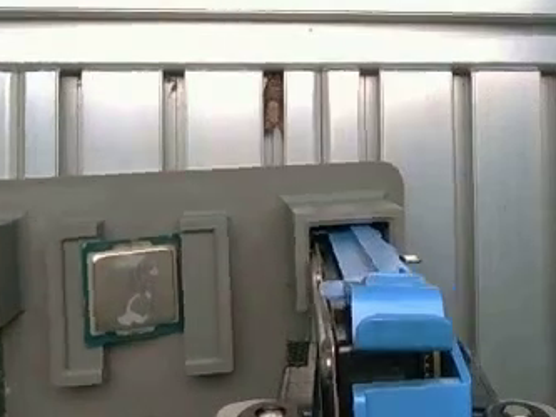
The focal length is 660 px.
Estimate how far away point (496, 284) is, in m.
0.283
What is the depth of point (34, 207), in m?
0.239
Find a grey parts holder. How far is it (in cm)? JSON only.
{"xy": [229, 224], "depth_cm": 25.4}
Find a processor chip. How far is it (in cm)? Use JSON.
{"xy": [132, 277], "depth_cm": 24.3}
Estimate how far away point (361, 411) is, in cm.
10.8
